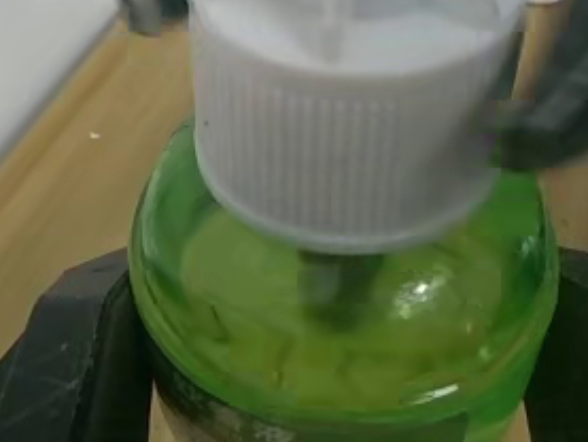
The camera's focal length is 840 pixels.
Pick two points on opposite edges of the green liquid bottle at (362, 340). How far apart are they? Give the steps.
Real size: about 3.7 cm
Edges: (134, 303), (534, 368)
Size in the image = sqrt((534 - 134)^2 + (368 - 303)^2) = 405 px
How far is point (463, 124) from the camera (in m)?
0.06
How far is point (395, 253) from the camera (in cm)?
6.6
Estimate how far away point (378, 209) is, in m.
0.06
